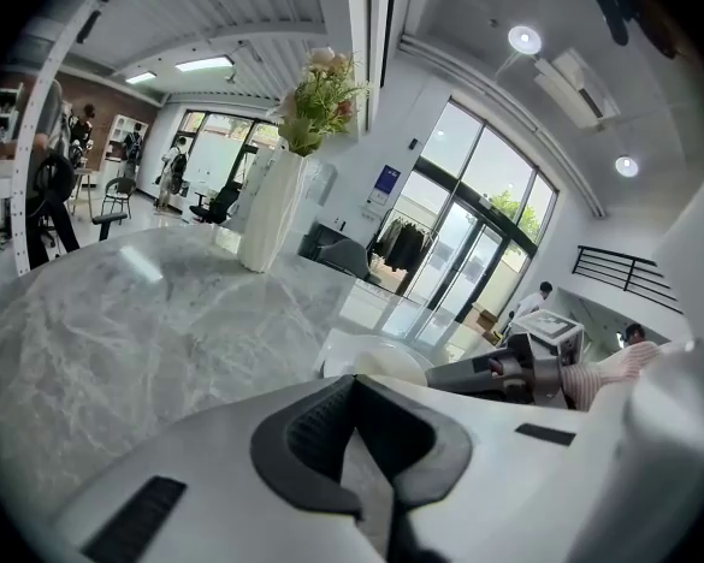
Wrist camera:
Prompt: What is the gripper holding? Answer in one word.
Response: Nothing

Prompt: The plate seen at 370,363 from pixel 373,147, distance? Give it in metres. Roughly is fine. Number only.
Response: 3.6

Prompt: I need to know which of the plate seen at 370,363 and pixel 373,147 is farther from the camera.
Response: pixel 373,147

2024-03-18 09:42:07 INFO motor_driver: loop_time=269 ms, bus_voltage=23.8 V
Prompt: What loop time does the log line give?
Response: The log line gives a loop time of 269 ms.

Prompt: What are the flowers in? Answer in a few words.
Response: A tall white vase

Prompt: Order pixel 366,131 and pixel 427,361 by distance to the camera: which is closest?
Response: pixel 427,361

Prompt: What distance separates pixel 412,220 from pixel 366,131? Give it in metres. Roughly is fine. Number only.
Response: 1.8

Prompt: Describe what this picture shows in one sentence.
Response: A wide-angle view over a black-tipped gripper shows a grey marble-patterned table with a white vase of flowers, in a bright room with tall windows and several people in the background.

